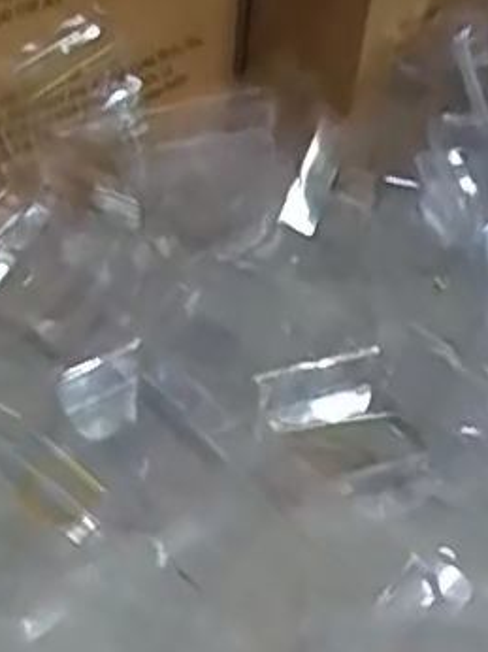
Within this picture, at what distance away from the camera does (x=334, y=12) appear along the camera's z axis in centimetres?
58.3

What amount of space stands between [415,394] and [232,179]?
0.421ft

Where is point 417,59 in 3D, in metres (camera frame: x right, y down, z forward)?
(0.099, -0.152, 0.638)

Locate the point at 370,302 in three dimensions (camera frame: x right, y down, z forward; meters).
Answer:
(0.063, -0.013, 0.573)

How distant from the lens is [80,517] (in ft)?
1.507

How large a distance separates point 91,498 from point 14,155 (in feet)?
0.591

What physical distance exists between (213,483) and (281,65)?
27.8 cm

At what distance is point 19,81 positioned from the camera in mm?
520

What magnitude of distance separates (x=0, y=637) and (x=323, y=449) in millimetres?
152

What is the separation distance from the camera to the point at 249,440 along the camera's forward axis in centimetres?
48.5

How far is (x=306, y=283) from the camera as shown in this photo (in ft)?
1.801

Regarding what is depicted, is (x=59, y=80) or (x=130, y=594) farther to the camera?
(x=59, y=80)

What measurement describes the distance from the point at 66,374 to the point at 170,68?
0.195m

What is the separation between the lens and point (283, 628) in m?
0.427

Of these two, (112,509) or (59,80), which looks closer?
(112,509)

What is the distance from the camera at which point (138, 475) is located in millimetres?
475

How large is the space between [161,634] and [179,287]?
0.175 metres

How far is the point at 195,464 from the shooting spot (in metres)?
0.478

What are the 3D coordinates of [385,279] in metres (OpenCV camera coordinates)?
(0.072, -0.024, 0.585)

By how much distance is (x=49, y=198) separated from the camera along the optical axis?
1.868ft
